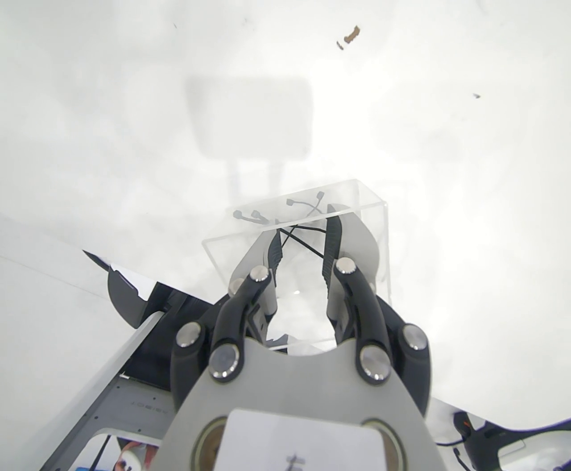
<question>So how far away from us is the point at (209, 43) in this picture (meters)?</question>
<answer>The distance between the lens and the point at (209, 43) is 0.101 m.</answer>
<question>Q: distance between the point at (151, 60) and the point at (163, 94) (meters)?</question>
<answer>The distance of the point at (151, 60) from the point at (163, 94) is about 0.015 m.</answer>
<question>please estimate depth for the point at (318, 101)
Give it in meters.</question>
<answer>The point at (318, 101) sits 0.112 m from the camera.</answer>
<question>Is the point at (471, 320) or the point at (377, 109) the nearer one?</question>
<answer>Of the point at (471, 320) and the point at (377, 109), nearest the camera position is the point at (377, 109).</answer>
